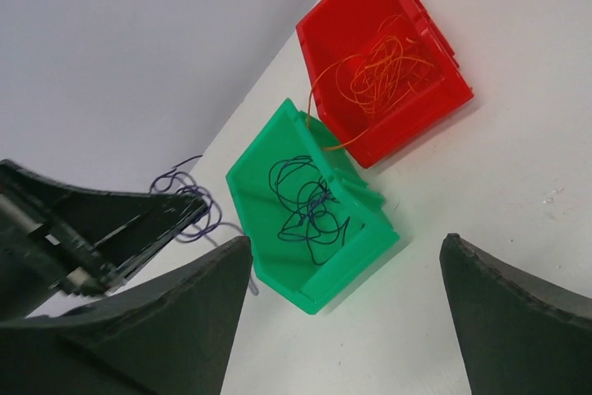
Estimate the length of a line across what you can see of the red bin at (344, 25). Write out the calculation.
True span: about 12.3 cm
Edge pixels: (315, 105), (434, 24)
Span in the image = sqrt((434 - 315)^2 + (105 - 24)^2) = 144 px
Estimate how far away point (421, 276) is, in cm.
31.2
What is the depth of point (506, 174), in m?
0.288
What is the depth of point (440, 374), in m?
0.280
